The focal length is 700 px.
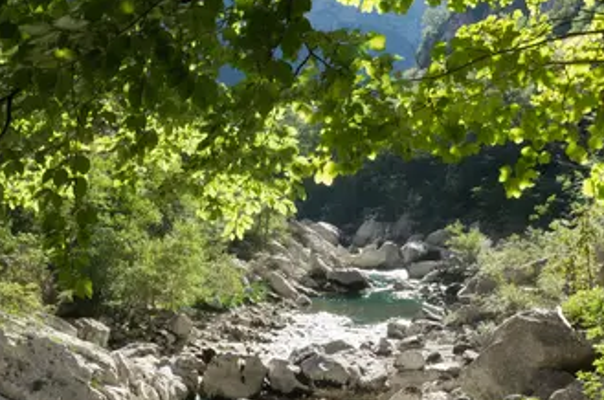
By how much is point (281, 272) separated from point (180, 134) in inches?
1263

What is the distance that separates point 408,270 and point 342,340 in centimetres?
2302

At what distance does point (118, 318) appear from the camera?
2216cm

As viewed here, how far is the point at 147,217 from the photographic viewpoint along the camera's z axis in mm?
22511

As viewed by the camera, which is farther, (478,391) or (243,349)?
(243,349)

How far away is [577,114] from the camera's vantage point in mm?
4428

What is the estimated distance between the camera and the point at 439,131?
411 centimetres

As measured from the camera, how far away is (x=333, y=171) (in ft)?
13.3

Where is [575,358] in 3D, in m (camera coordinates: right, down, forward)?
(4.78, 2.78, 12.05)

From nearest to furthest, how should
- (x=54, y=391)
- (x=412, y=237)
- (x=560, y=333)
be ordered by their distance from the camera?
(x=54, y=391)
(x=560, y=333)
(x=412, y=237)

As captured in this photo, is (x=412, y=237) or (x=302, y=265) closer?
(x=302, y=265)

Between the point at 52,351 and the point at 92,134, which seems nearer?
the point at 92,134

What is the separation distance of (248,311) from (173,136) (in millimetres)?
23418

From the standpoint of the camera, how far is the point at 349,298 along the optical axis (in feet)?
111

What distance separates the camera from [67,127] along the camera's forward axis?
2.50 m

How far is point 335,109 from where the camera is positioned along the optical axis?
340 centimetres

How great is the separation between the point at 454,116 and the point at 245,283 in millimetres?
25884

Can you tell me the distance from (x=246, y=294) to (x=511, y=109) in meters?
24.8

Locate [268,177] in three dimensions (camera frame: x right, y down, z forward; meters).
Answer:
(-0.17, -0.12, 3.66)

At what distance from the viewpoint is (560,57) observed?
15.5 feet

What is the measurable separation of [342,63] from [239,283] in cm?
2372

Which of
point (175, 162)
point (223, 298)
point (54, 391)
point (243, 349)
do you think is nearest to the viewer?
point (175, 162)

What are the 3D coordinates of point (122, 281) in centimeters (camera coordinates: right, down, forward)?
(-558, 255, 2159)
